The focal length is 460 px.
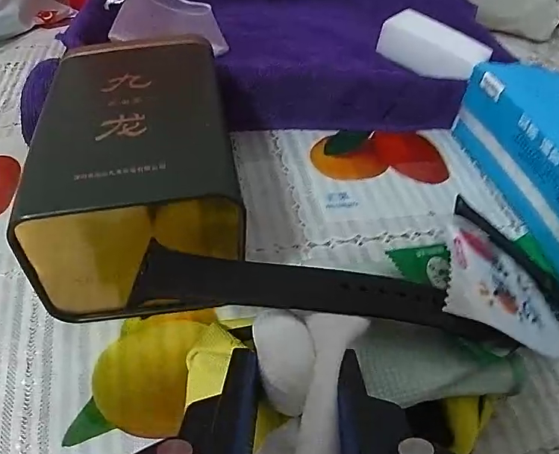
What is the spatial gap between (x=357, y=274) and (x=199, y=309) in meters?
0.076

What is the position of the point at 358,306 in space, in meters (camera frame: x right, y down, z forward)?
(0.022, 0.022, 0.127)

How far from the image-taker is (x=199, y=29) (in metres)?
0.341

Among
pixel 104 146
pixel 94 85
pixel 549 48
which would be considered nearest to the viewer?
pixel 104 146

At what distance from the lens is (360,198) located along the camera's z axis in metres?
0.234

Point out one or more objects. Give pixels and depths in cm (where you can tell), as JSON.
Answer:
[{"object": "yellow cloth", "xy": [210, 363]}, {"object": "white block", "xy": [430, 46], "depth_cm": 31.2}, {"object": "dark green tin", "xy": [127, 153], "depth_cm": 14.8}, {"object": "purple towel", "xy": [299, 57]}, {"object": "white glove", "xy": [299, 385], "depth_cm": 11.2}, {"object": "black strap", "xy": [299, 285], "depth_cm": 12.8}]

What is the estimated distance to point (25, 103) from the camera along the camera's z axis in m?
0.222

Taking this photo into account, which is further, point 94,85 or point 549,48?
point 549,48

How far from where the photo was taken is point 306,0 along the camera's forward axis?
0.396 metres

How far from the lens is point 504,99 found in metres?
0.228

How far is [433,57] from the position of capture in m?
0.313

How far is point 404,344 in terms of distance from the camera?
13.4cm

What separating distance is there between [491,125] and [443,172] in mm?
41

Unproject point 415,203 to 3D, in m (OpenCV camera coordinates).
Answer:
(0.072, -0.013, 0.236)

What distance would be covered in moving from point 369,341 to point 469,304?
35 mm

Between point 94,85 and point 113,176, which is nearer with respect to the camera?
point 113,176

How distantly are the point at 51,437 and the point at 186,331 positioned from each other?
68mm

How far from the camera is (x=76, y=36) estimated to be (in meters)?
0.267
